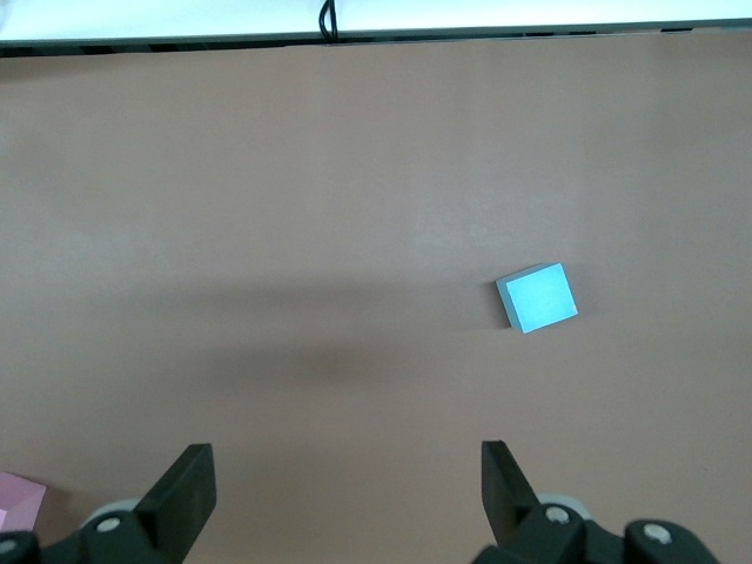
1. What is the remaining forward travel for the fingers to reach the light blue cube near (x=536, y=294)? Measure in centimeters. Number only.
32.3
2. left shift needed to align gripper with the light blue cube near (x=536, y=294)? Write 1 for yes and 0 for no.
0
